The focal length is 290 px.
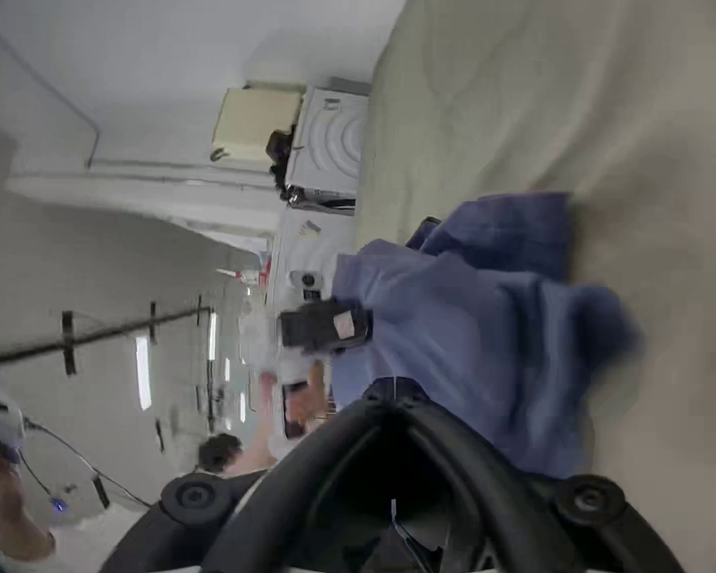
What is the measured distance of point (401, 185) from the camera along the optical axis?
1.467 feet

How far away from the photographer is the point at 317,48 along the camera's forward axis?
105.0 centimetres

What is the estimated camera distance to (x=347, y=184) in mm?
1227

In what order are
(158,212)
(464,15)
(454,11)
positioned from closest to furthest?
(464,15) → (454,11) → (158,212)

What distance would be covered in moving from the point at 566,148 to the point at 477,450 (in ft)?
0.467

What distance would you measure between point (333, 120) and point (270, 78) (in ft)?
1.802

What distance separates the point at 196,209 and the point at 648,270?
2.426 m

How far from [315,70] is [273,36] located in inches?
12.57

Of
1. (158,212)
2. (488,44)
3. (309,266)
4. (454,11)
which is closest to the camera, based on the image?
(488,44)

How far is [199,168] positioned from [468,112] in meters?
2.348

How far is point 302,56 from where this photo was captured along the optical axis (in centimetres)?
111.1

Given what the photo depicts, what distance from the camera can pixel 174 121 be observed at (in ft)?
5.776

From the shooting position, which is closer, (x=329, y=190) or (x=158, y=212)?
(x=329, y=190)

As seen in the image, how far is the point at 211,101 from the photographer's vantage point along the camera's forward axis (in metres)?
1.526

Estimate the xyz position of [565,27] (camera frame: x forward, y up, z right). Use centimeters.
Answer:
(8.5, 14.6, 11.4)

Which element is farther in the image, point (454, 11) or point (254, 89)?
point (254, 89)

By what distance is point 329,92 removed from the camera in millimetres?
1225

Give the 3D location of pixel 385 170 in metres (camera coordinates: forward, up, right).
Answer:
(0.591, 0.254, 0.058)

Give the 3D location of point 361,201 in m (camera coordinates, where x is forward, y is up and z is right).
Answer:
(0.943, 0.287, 0.008)

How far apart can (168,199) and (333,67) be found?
164.4 centimetres

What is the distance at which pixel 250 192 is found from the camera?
201.3cm

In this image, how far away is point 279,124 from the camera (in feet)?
4.316

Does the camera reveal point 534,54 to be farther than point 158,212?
No
